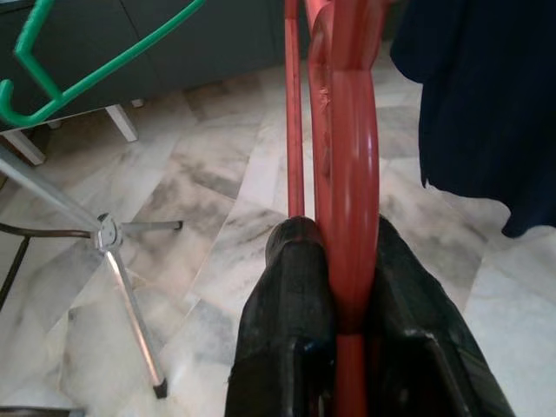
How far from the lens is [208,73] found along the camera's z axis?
42.00 inches

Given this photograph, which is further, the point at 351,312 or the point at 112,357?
the point at 112,357

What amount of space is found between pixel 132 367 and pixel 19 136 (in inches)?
38.92

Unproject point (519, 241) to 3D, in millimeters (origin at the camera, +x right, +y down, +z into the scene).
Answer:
(575, 82, 831)

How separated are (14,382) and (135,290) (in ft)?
1.095

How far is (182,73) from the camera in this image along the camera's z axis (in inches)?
41.60

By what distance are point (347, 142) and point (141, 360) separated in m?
0.904

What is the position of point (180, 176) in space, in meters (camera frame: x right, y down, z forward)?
(-0.332, -0.102, 1.170)

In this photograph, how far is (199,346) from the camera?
812 millimetres

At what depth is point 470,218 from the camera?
886 mm

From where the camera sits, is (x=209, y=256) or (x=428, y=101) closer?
(x=428, y=101)

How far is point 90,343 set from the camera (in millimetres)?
862

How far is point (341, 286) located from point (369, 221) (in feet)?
0.042

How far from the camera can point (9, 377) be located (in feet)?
2.787

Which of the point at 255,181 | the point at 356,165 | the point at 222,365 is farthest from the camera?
the point at 255,181

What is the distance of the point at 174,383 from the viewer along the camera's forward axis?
77.1 centimetres

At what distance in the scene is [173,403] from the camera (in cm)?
74.5

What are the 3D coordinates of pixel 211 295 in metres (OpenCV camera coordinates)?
(-0.171, 0.224, 0.884)

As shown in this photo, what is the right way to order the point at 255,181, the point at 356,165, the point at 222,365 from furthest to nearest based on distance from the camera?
1. the point at 255,181
2. the point at 222,365
3. the point at 356,165

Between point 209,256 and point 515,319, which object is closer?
point 515,319

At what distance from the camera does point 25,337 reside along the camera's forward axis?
90.2 cm

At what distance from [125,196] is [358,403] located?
1.218 meters

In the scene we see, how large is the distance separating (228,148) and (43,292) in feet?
2.297
